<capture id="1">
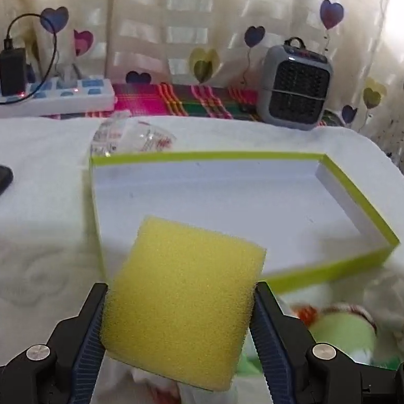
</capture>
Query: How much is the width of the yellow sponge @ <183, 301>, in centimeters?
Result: 5.0 cm
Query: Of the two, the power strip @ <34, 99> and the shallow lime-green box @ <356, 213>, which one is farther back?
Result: the power strip
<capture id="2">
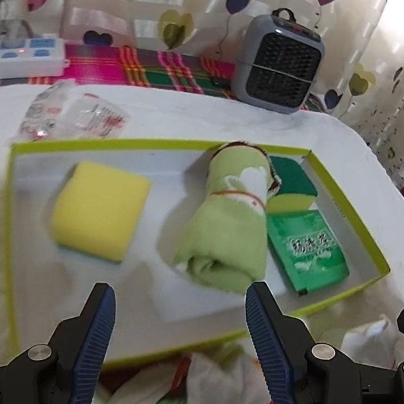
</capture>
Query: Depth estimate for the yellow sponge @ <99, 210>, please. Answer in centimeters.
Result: 18.7 cm
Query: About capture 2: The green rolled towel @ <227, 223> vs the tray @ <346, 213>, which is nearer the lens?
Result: the green rolled towel
